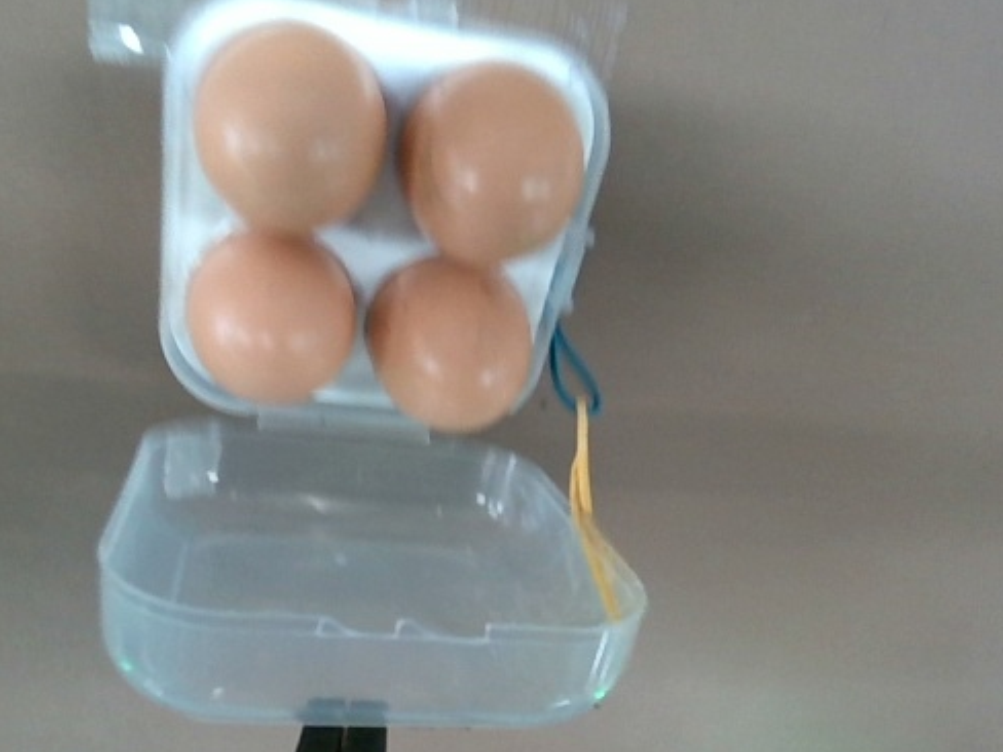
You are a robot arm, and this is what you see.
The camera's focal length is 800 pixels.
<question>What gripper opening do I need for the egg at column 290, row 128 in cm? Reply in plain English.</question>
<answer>A grasp on the egg at column 290, row 128 requires a jaw opening of about 4.4 centimetres.</answer>
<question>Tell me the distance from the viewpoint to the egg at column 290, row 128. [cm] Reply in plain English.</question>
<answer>From where the picture was taken, the egg at column 290, row 128 is about 17.7 centimetres away.</answer>
